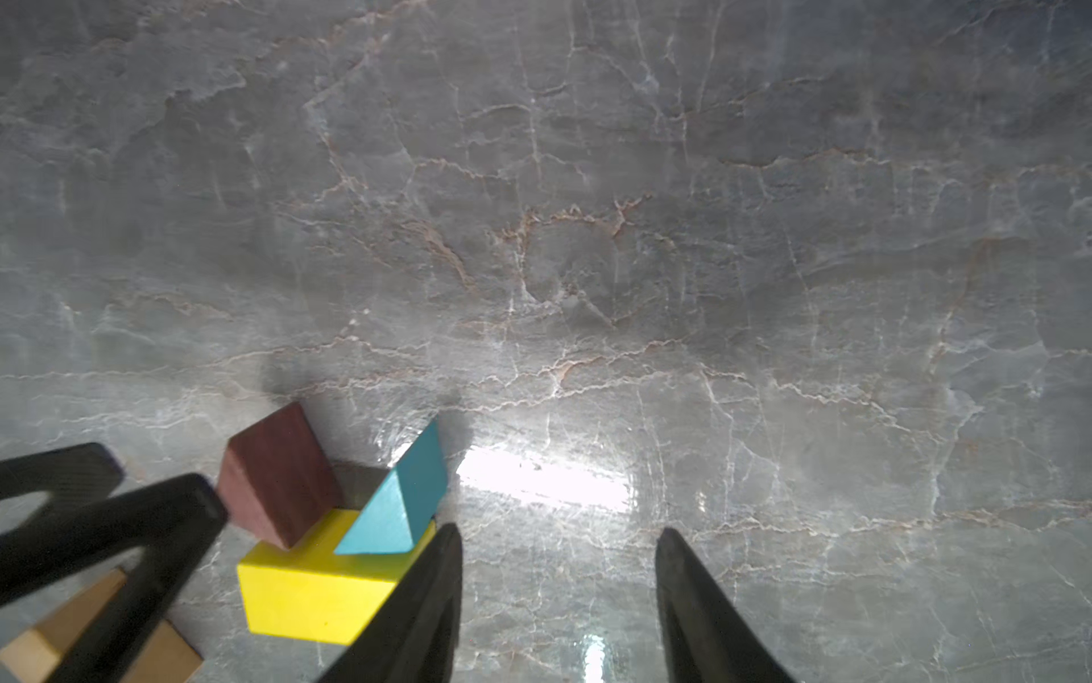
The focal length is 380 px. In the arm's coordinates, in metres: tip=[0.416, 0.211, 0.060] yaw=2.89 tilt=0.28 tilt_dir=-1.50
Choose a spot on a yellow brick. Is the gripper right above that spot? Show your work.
Yellow brick: pixel (316, 593)
Where the gripper would land: (566, 450)
Offset right in the image: about -0.084 m
Offset up in the image: about -0.040 m
Image right, in the arm's axes = (cos(yaw), sin(yaw)) = (cos(2.89), sin(2.89)) = (-0.969, 0.249)
Image up, in the arm's axes = (-sin(yaw), cos(yaw)) = (-0.249, -0.969)
Move = offset right * image right + offset up * image up = -0.084 * (-0.969, 0.249) + (-0.040) * (-0.249, -0.969) = (0.091, 0.018) m
Goal = tip + move = (0.416, 0.211) + (0.091, 0.018) = (0.507, 0.229) m
Length of the move = sqrt(0.091^2 + 0.018^2) = 0.093 m
Lined up (within 0.02 m)? 0.093 >= 0.02, so no
